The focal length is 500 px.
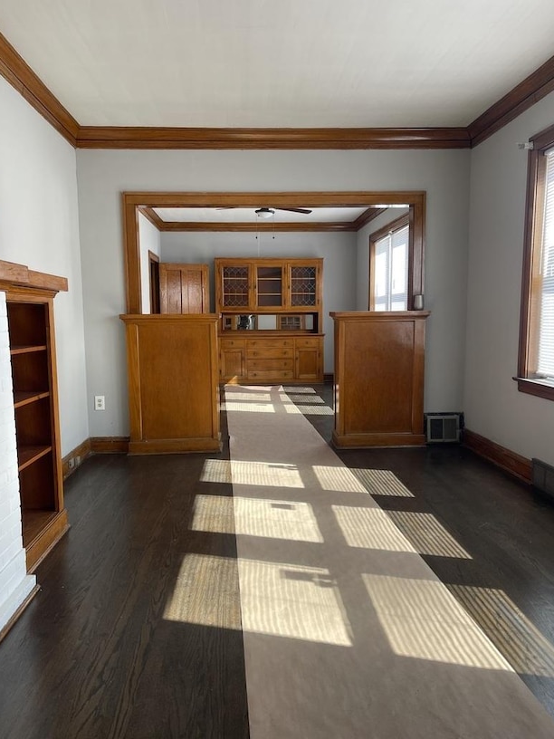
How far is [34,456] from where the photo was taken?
238 centimetres

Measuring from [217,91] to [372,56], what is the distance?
1060 millimetres

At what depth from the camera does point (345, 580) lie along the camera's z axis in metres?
2.18

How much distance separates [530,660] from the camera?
1.67m

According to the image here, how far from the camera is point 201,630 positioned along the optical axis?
6.07 feet

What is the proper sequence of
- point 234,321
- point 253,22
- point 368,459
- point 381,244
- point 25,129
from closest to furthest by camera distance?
point 253,22 < point 25,129 < point 368,459 < point 381,244 < point 234,321

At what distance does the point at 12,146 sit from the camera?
298 cm

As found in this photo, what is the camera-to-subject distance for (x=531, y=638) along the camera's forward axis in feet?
5.87

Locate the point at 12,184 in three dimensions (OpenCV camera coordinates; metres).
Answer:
(-1.58, -1.11, 2.97)

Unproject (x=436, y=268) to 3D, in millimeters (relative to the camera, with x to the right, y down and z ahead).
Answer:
(1408, -889, 4370)

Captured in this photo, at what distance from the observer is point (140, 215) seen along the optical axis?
658 cm

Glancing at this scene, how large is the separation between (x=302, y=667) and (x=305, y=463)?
2.29 metres

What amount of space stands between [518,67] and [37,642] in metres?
3.97

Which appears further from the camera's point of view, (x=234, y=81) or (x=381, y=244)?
(x=381, y=244)

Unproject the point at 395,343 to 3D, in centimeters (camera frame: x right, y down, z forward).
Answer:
(103, -23, 433)

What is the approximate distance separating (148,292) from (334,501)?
4909mm

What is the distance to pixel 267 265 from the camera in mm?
8048

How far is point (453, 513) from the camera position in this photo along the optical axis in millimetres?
2932

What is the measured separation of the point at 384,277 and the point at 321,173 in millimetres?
2802

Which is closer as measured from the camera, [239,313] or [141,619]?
[141,619]

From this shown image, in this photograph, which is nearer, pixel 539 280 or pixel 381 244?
pixel 539 280

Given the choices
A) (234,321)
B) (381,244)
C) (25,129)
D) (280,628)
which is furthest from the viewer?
(234,321)

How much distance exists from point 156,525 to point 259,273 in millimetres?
5867
